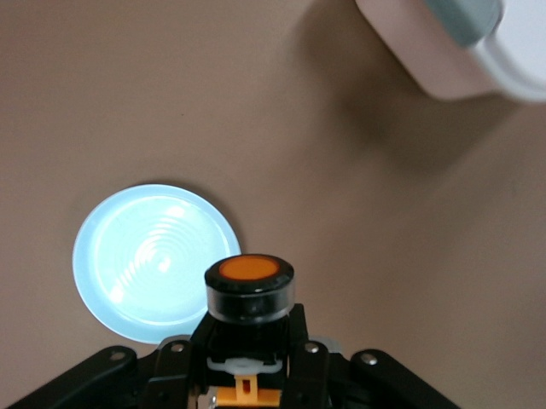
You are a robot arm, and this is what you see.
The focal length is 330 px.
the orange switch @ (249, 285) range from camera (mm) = 119
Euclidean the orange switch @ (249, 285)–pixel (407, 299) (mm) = 369
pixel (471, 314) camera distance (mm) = 440
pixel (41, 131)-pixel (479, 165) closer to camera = pixel (41, 131)
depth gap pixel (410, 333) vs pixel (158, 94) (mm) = 70
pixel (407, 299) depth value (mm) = 427
